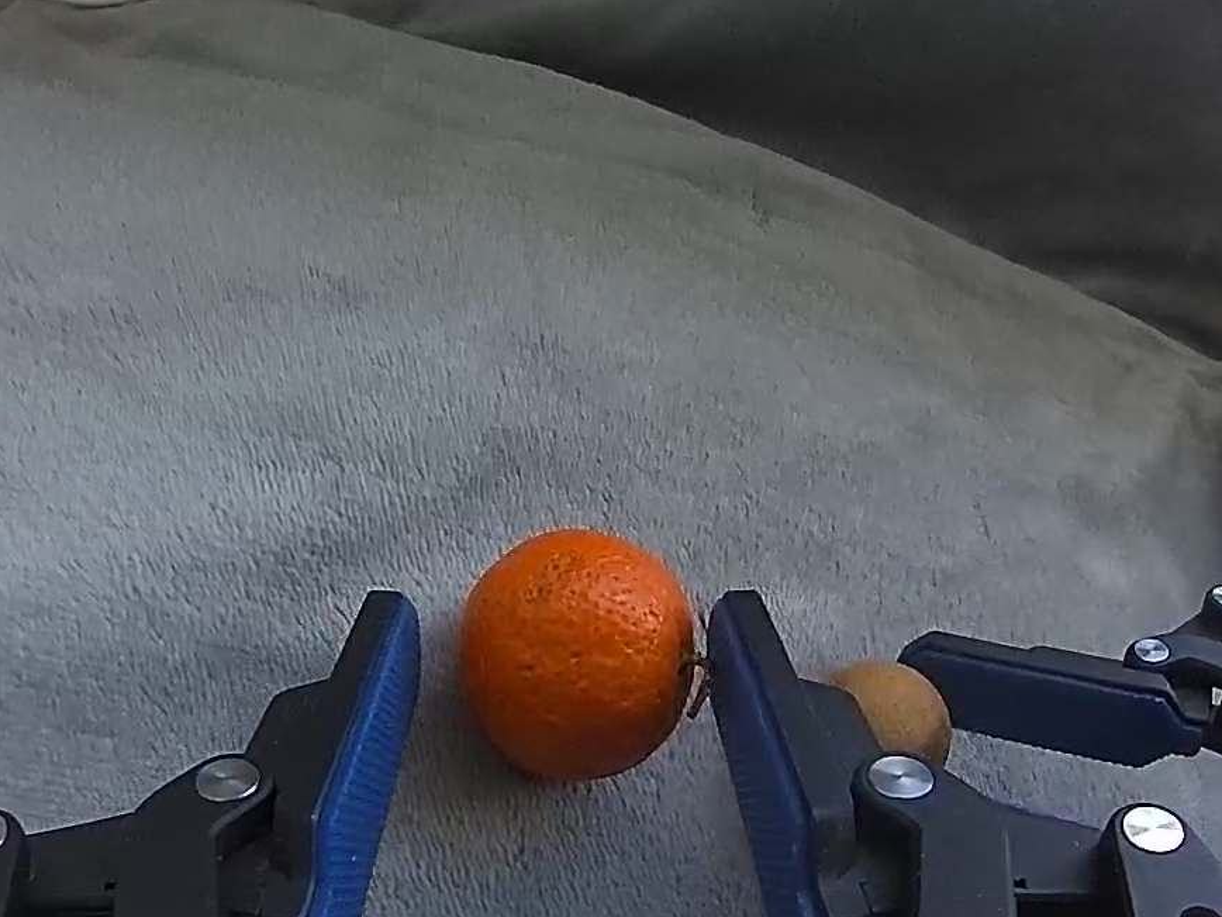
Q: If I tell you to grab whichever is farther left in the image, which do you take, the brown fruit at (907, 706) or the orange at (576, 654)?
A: The orange
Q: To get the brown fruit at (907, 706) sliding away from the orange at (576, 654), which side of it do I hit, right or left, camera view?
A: Left
